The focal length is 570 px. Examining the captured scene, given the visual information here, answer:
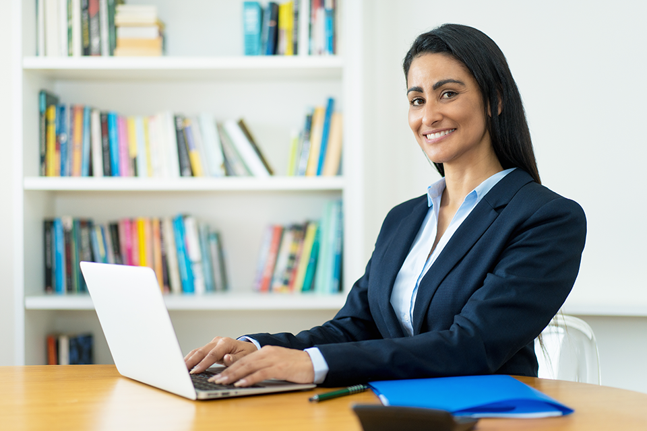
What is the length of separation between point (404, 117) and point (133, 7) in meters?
1.21

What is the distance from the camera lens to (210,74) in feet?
7.88

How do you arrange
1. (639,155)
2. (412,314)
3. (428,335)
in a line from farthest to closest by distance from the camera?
(639,155), (412,314), (428,335)

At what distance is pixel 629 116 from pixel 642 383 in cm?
104

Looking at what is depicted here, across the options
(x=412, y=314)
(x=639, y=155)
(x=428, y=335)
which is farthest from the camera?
(x=639, y=155)

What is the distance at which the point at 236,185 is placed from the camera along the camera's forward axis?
2273 mm

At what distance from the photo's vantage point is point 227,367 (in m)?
1.04

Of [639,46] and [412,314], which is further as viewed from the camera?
[639,46]

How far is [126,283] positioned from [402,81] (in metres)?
1.82

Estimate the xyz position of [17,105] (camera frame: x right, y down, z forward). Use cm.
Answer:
(-119, -43, 223)

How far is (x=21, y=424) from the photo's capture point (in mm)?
790

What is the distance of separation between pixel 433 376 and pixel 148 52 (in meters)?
1.87

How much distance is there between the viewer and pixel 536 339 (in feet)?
4.99

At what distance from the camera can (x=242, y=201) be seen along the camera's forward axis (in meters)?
2.54

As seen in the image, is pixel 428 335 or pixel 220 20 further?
pixel 220 20

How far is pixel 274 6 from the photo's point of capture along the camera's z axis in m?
2.32

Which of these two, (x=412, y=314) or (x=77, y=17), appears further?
(x=77, y=17)

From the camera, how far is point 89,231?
7.86 feet

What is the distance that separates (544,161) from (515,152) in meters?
1.04

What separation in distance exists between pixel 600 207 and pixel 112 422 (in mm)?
2028

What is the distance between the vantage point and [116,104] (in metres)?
2.54

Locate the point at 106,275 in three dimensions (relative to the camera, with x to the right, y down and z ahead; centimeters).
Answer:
(-37, 10, 97)

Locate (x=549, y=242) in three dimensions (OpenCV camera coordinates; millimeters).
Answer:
(442, 53, 1119)
